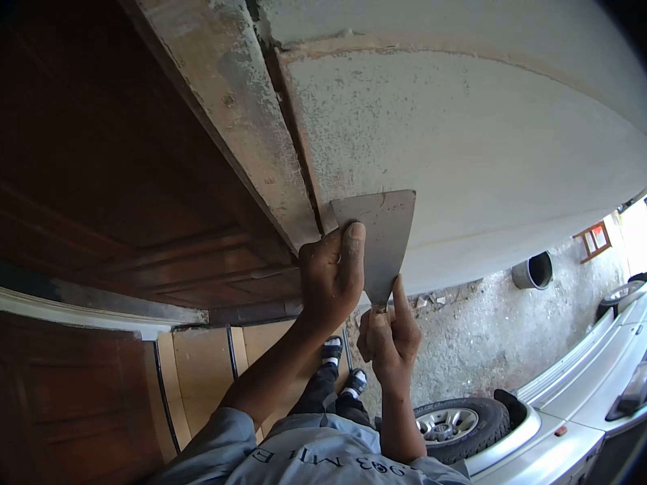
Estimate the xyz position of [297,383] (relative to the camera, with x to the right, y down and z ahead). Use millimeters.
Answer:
(-142, 812, 1269)

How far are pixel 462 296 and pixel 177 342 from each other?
1.89 meters

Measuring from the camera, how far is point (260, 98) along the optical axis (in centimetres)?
10.0

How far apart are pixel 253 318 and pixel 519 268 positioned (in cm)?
199.6

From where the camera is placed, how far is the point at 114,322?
0.70 m

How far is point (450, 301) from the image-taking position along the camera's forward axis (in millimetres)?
1562

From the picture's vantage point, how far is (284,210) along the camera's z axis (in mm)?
211

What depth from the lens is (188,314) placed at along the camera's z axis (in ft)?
3.94

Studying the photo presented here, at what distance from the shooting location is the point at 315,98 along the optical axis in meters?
0.10

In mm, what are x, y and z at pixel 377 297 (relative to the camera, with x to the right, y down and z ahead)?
(56, 56, 250)

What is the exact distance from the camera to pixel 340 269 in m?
0.21

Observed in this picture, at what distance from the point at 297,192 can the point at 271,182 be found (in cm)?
2.6

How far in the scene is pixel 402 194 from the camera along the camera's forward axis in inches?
7.90

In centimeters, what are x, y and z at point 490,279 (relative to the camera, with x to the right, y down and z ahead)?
(130.9, 26.9, 160.1)

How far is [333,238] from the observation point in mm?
214

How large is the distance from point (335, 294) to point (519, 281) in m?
2.09
